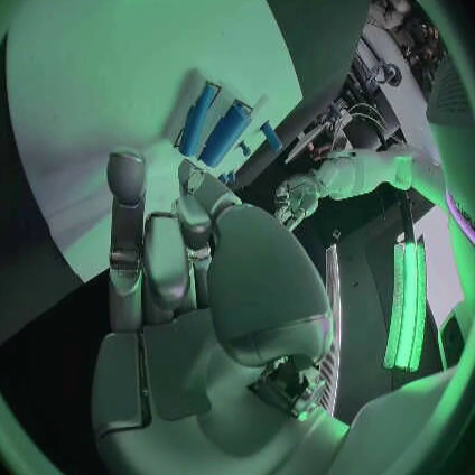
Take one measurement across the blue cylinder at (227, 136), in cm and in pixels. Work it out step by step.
Actual size ≈ 2.3 cm
Edges: (215, 127), (234, 142)
Size in pixels = sqrt((234 - 215)^2 + (142 - 127)^2) = 24 px
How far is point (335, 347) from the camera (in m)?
1.247
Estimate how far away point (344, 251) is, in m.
2.079
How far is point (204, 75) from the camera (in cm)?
10.0
